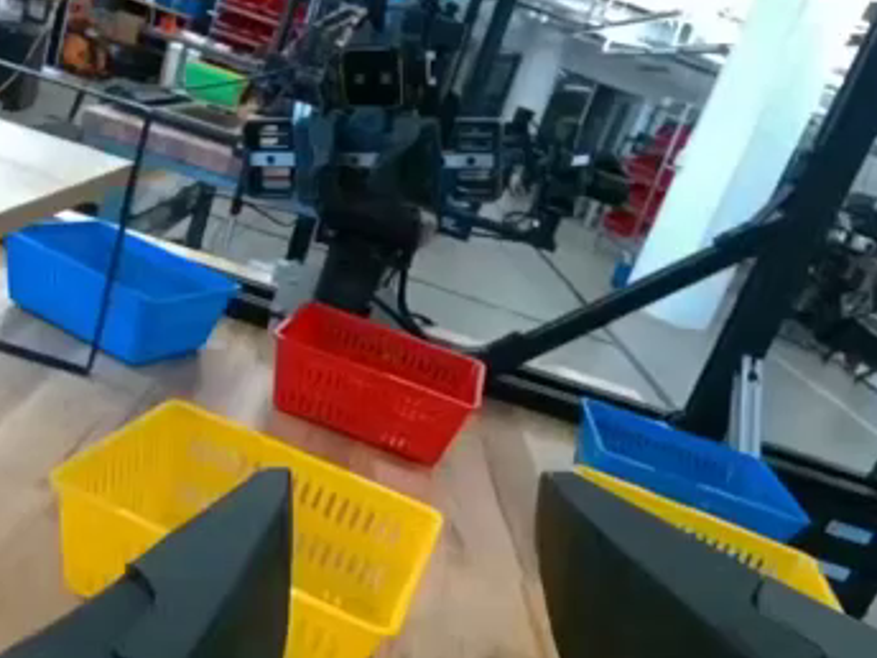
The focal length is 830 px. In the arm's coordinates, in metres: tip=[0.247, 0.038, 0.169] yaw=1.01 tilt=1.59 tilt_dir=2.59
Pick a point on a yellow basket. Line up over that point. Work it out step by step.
Yellow basket: at (345, 570)
Spot straight below the gripper: below the picture
Error right in the picture ≈ 0.036 m
Error up in the picture ≈ 0.267 m
Picture right, in the arm's axes = (cos(yaw), sin(yaw)) = (cos(1.01), sin(1.01)) = (0.532, 0.847)
Picture up, in the arm's axes = (-sin(yaw), cos(yaw)) = (-0.847, 0.532)
Move = error right * picture right + error up * picture up = 0.036 * (0.532, 0.847) + 0.267 * (-0.847, 0.532) = (-0.207, 0.173) m
New position = tip + move = (0.247, 0.038) + (-0.207, 0.173) = (0.040, 0.211) m
Distance to move = sqrt((-0.207)^2 + 0.173^2) = 0.270 m
Lined up to begin with (within 0.02 m)? 0.270 >= 0.02, so no
